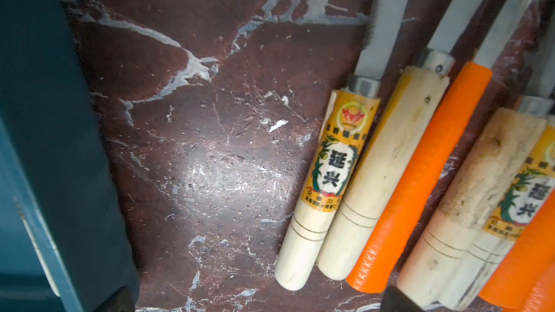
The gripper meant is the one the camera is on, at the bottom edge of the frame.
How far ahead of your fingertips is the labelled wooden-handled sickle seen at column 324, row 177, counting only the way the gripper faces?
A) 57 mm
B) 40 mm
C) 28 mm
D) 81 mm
A
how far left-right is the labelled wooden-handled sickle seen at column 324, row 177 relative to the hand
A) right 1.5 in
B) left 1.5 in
A
